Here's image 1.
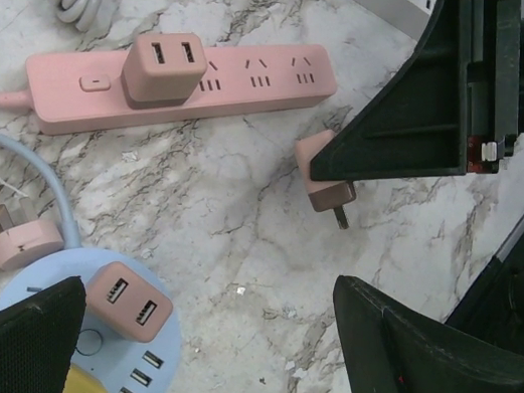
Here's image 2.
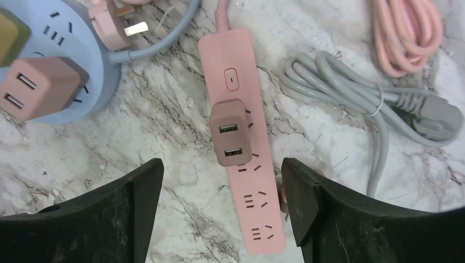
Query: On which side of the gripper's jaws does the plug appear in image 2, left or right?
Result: left
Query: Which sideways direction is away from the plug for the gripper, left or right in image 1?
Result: right
